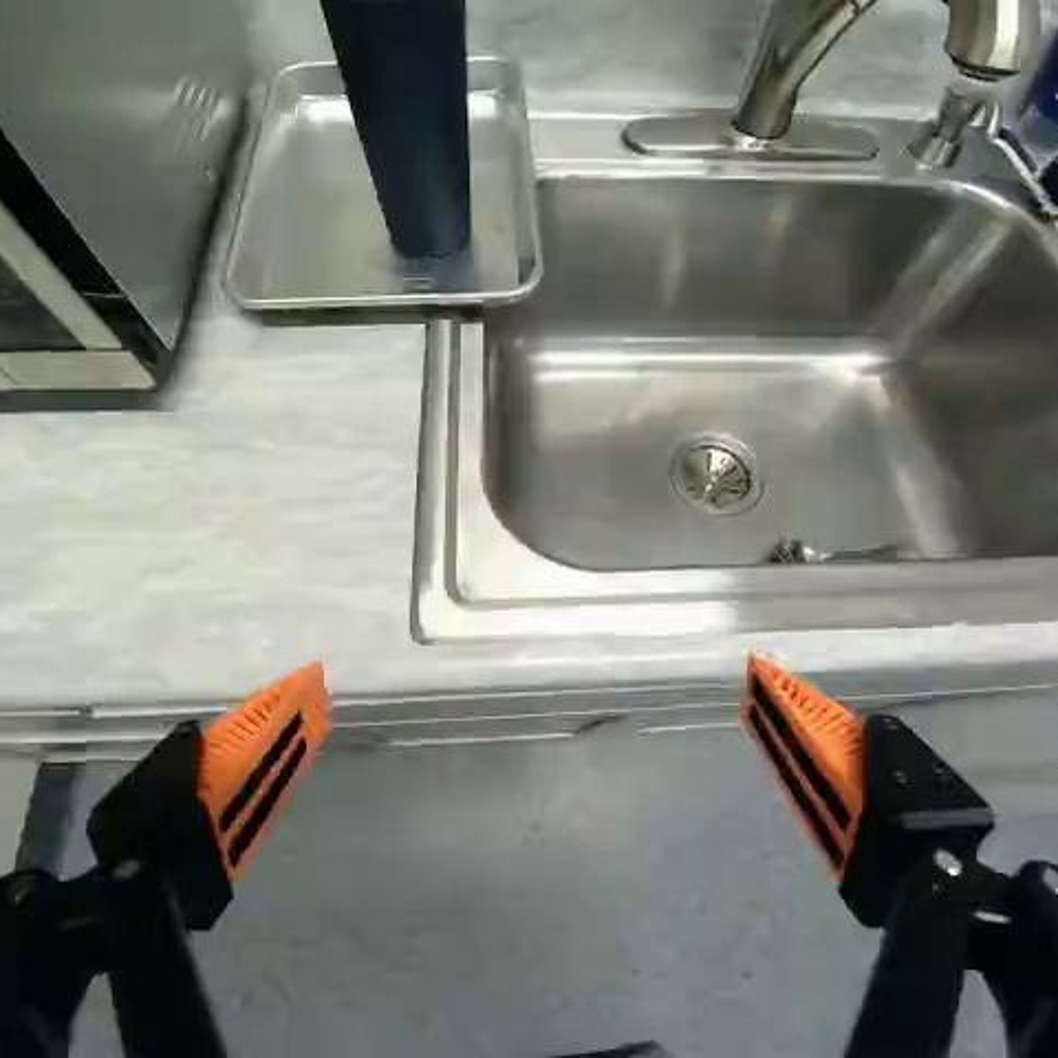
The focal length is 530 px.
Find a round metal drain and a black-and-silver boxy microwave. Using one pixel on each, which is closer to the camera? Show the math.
Round metal drain: at (715, 474), depth ≈ 59.3 cm
Black-and-silver boxy microwave: at (133, 133), depth ≈ 31.8 cm
Compare the depths: 31.8 < 59.3
Answer: black-and-silver boxy microwave
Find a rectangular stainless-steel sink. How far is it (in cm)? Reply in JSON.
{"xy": [607, 329], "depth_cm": 63.7}
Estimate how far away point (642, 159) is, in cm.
50.4
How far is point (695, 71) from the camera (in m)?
0.525
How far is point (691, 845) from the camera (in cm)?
105.4
